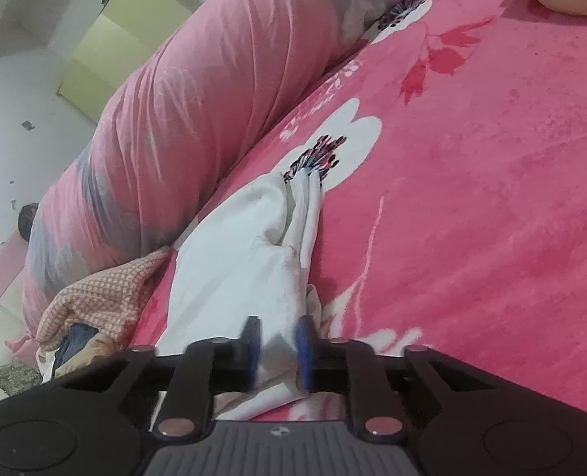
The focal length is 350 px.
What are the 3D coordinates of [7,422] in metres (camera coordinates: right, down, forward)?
(-0.053, 0.035, 0.044)

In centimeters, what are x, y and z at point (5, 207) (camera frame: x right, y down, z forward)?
(-142.5, -15.5, 134.4)

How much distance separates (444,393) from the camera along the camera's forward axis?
0.065 metres

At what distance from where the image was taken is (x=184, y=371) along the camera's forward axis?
0.075 m

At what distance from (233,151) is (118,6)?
72.99 inches

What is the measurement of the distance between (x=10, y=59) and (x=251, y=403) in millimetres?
2987

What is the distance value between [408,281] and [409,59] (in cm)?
31.5

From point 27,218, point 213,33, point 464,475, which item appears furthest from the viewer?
point 27,218

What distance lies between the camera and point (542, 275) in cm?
10.3

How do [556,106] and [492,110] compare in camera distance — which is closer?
[556,106]

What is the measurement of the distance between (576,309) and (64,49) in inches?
126.46

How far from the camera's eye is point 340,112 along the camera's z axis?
1.394 feet

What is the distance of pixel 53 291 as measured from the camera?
2.305 feet

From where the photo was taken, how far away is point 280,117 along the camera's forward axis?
62.9cm

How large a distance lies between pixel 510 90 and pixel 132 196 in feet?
2.144

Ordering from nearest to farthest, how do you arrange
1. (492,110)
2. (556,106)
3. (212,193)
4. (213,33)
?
(556,106)
(492,110)
(213,33)
(212,193)

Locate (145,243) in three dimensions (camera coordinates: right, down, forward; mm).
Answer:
(-320, 11, 726)

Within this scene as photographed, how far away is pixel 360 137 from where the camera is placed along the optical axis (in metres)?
0.333

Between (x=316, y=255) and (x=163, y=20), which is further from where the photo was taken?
(x=163, y=20)

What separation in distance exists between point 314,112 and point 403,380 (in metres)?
0.487

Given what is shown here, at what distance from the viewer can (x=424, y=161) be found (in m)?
0.223

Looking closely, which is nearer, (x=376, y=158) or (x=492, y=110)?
(x=492, y=110)

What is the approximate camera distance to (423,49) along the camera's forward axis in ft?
1.144
